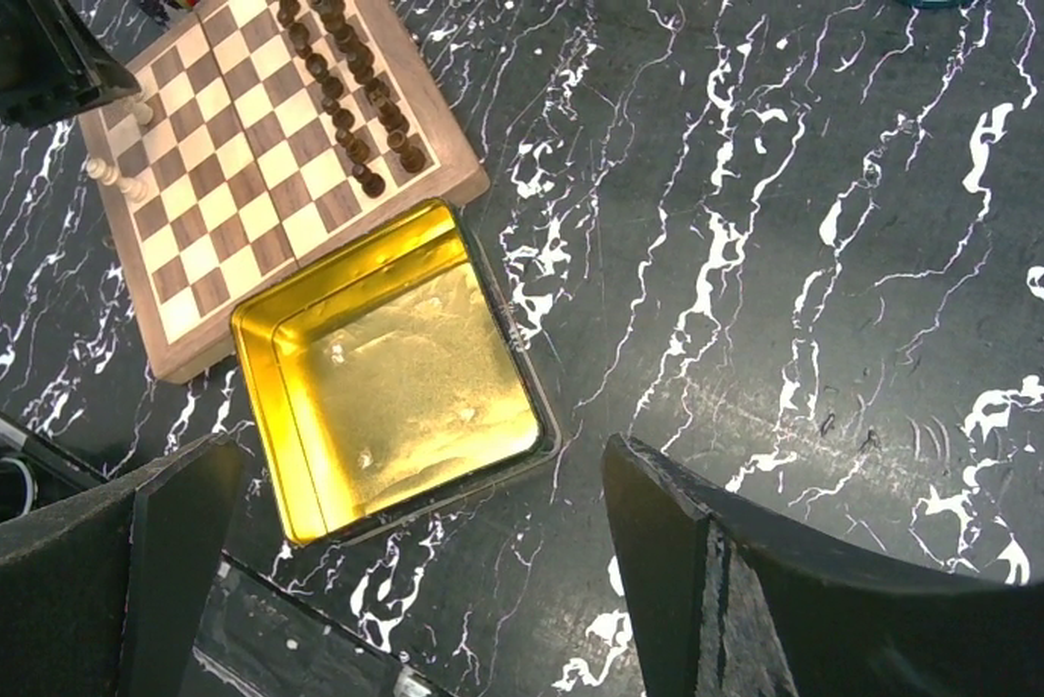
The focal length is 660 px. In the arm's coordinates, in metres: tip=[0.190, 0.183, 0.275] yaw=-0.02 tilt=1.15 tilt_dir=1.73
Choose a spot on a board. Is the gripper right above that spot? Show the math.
Board: pixel (254, 205)
Spot straight below the gripper: (603, 499)
Offset right in the image ≈ -0.235 m
Offset up in the image ≈ 0.221 m
Image right, in the arm's axes = (cos(yaw), sin(yaw)) = (cos(-0.02), sin(-0.02)) = (1.000, -0.020)
Image up, in the arm's axes = (-sin(yaw), cos(yaw)) = (0.020, 1.000)
Move = offset right · image right + offset up · image up = -0.235 · (1.000, -0.020) + 0.221 · (0.020, 1.000) = (-0.231, 0.226) m
Goal = tip + move = (0.190, 0.183) + (-0.231, 0.226) = (-0.041, 0.409) m
Length of the move = √((-0.231)² + 0.226²) = 0.323 m
Lined up (within 0.02 m)? 0.323 ≥ 0.02, so no
